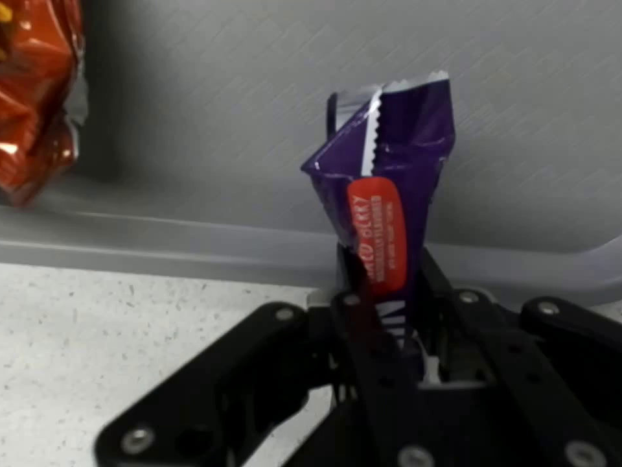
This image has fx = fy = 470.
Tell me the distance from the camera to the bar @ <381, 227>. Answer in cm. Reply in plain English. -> The camera is separated from the bar @ <381, 227> by 14.0 cm.
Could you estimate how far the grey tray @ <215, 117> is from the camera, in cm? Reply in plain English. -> The camera is separated from the grey tray @ <215, 117> by 19.9 cm.
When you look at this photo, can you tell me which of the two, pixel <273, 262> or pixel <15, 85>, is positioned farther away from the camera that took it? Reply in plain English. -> Out of pixel <273, 262> and pixel <15, 85>, the one further from the camera is pixel <273, 262>.
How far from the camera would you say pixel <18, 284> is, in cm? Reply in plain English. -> Pixel <18, 284> is at a depth of 22.8 cm.
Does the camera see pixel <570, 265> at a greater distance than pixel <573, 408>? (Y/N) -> Y
